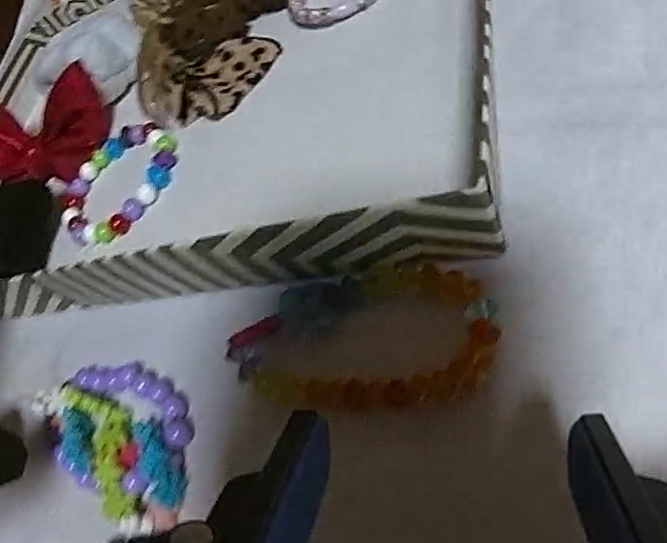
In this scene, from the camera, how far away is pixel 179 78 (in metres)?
0.24

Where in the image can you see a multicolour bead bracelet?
(125, 189)

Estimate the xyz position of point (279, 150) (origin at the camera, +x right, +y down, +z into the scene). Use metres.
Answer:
(-0.022, -0.047, 0.226)

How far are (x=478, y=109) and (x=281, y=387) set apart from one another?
11.5cm

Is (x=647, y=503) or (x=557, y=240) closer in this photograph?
(x=647, y=503)

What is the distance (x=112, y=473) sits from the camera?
18.0 centimetres

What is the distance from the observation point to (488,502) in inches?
5.44

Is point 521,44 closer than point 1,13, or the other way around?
point 521,44

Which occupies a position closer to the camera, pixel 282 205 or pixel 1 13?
pixel 282 205

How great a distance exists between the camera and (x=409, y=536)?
14.3 centimetres

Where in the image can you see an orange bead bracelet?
(375, 350)

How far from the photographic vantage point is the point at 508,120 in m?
0.19

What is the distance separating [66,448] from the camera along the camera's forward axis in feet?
0.65

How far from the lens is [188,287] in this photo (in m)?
0.20

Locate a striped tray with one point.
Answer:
(281, 260)

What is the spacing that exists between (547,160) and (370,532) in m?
0.13

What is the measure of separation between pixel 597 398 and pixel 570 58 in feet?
0.41

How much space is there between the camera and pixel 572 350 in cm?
14.6

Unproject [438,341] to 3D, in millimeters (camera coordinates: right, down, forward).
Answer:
(30, 20, 163)

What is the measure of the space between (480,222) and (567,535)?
0.277 feet
